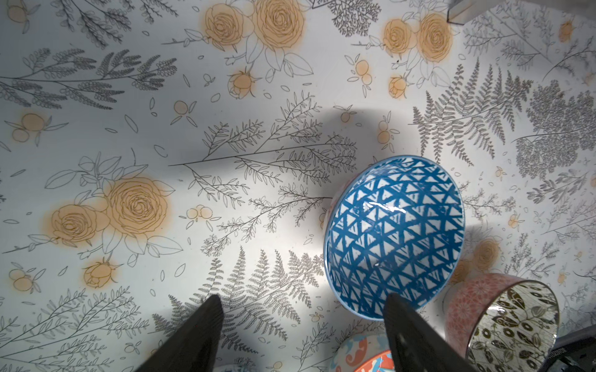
The blue triangle bowl at 394,238 appears at a camera distance of 7.9 inches.
Taking depth into account, the blue triangle bowl at 394,238 and the point at 425,119 are 4.5 inches apart.
The point at 539,178 and the point at 110,331 sit about 18.5 inches from each other.
The point at 110,331 appears at a camera distance of 6.6 inches.
The point at 533,130 appears at a camera distance of 9.6 inches.
The distance between the lens and the point at 511,242 is 10.4 inches.
